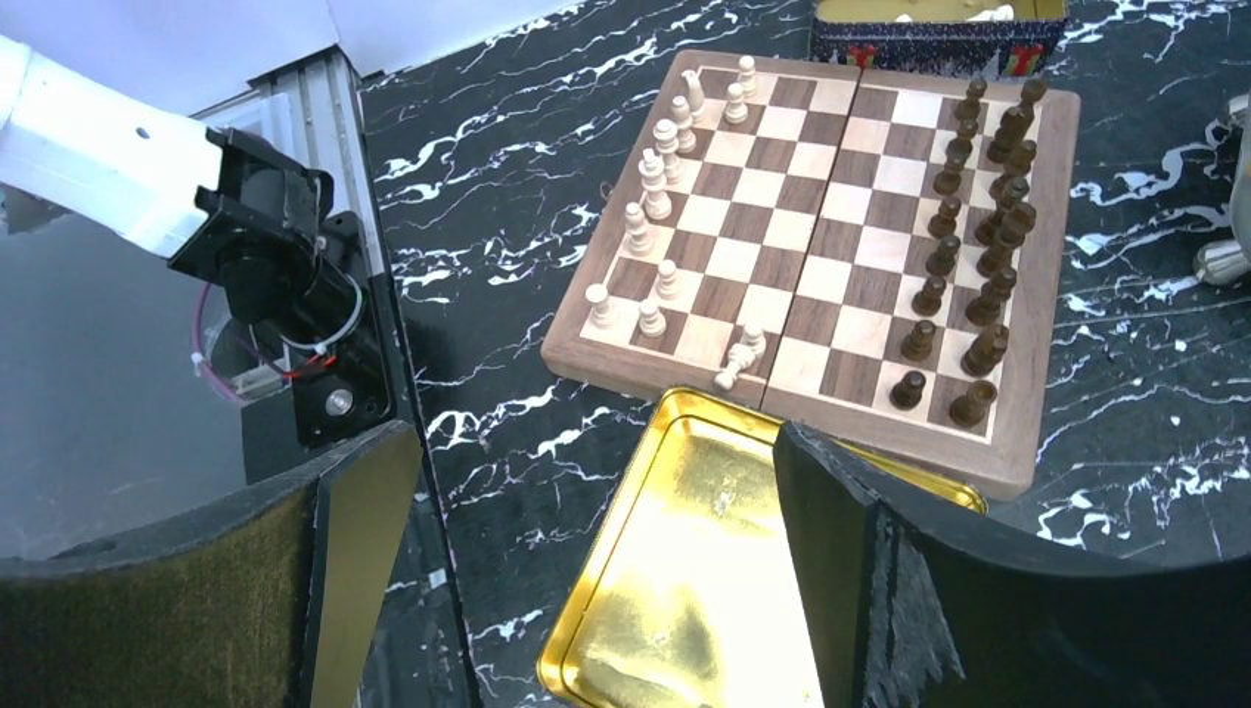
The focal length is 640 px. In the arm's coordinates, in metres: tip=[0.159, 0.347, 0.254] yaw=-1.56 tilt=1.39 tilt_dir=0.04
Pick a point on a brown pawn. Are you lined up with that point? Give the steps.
Brown pawn: pixel (971, 406)
Spot straight below the gripper: (689, 597)
Offset right in the image ≈ 0.154 m
Offset up in the image ≈ 0.078 m
Image right, in the arm's axes = (cos(yaw), sin(yaw)) = (cos(-1.56), sin(-1.56)) = (0.011, -1.000)
Image up, in the arm's axes = (-sin(yaw), cos(yaw)) = (1.000, 0.011)
Move = offset right × image right + offset up × image up = 0.154 × (0.011, -1.000) + 0.078 × (1.000, 0.011) = (0.080, -0.153) m
Goal = tip + move = (0.159, 0.347) + (0.080, -0.153) = (0.239, 0.194) m
Length of the move = √(0.080² + (-0.153)²) = 0.173 m
Lined up (within 0.02 m)? 0.173 ≥ 0.02, so no
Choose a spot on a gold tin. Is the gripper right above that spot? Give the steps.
Gold tin: pixel (679, 633)
Spot straight below the gripper: (689, 597)
Offset right in the image ≈ -0.006 m
Offset up in the image ≈ -0.018 m
Image right, in the arm's axes = (cos(yaw), sin(yaw)) = (cos(-1.56), sin(-1.56)) = (0.011, -1.000)
Image up, in the arm's axes = (-sin(yaw), cos(yaw)) = (1.000, 0.011)
Move = offset right × image right + offset up × image up = -0.006 × (0.011, -1.000) + (-0.018) × (1.000, 0.011) = (-0.018, 0.006) m
Goal = tip + move = (0.159, 0.347) + (-0.018, 0.006) = (0.141, 0.353) m
Length of the move = √((-0.018)² + 0.006²) = 0.019 m
Lined up (within 0.02 m)? 0.019 < 0.02, so yes
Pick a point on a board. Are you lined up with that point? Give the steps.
Board: pixel (792, 236)
Spot straight below the gripper: (689, 597)
Offset right in the image ≈ 0.083 m
Offset up in the image ≈ 0.214 m
Image right, in the arm's axes = (cos(yaw), sin(yaw)) = (cos(-1.56), sin(-1.56)) = (0.011, -1.000)
Image up, in the arm's axes = (-sin(yaw), cos(yaw)) = (1.000, 0.011)
Move = offset right × image right + offset up × image up = 0.083 × (0.011, -1.000) + 0.214 × (1.000, 0.011) = (0.215, -0.081) m
Goal = tip + move = (0.159, 0.347) + (0.215, -0.081) = (0.374, 0.266) m
Length of the move = √(0.215² + (-0.081)²) = 0.230 m
Lined up (within 0.02 m)? 0.230 ≥ 0.02, so no
